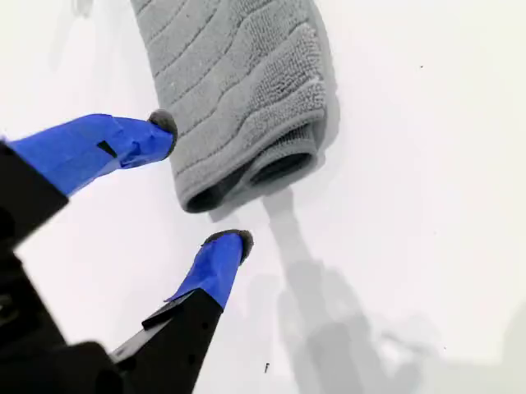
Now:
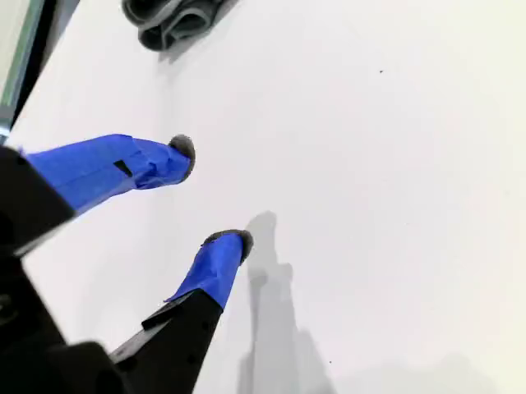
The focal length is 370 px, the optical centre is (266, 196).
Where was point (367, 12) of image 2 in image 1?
[399, 11]
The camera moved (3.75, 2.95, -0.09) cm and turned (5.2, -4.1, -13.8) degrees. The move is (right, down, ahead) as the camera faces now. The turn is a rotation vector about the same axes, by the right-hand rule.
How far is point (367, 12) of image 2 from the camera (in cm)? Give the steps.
In image 1: (399, 11)
Lens distortion: small
Corrected for the turn = (399, 11) rotated by (-5.2, 4.1, 13.8) degrees = (461, 85)
Parallax in x = 461 - 367 = 94 px
Pixels from centre = 461 - 266 = 195 px
Depth = (focal length × move right - pixels from centre × move ahead) / parallax = (370 × 3.75 - 195 × (-0.09)) / 94 = (1387.5 - (-17.55)) / 94 = 1405.05 / 94 = 14.9 cm
